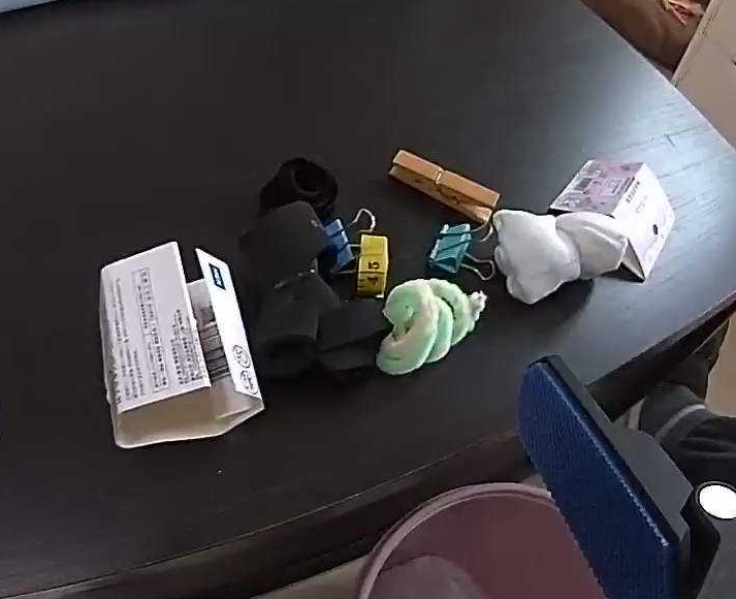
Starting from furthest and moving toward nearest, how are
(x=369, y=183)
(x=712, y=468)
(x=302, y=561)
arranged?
(x=302, y=561), (x=712, y=468), (x=369, y=183)

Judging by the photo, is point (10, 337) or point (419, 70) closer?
point (10, 337)

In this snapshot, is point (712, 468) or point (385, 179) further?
point (712, 468)

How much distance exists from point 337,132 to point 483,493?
27.2 cm

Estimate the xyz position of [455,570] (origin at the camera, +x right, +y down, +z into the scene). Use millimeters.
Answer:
(92, 263, 575)

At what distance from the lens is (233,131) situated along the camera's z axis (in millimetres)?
342

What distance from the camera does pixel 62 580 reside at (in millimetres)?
200

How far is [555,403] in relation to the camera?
0.11 metres

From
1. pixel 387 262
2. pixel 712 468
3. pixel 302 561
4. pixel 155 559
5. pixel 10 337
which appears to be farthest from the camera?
pixel 302 561

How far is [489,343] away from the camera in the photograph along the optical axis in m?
0.30

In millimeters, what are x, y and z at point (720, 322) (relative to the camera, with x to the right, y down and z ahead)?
(304, 32, 489)

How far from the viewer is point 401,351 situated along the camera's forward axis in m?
0.27

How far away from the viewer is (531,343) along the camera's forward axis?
0.991 feet

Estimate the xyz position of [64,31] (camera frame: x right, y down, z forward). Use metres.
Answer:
(-0.202, -0.178, 0.364)

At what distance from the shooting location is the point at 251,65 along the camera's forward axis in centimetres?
37.8

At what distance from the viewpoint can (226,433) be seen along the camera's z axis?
24.9 cm

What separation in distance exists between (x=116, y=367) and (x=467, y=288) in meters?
0.17

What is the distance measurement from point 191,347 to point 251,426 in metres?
0.05

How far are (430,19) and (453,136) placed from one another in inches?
5.34

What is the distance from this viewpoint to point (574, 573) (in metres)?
0.46

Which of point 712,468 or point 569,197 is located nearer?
point 569,197

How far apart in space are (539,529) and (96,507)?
0.36 m

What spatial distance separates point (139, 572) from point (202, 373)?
8.5 centimetres
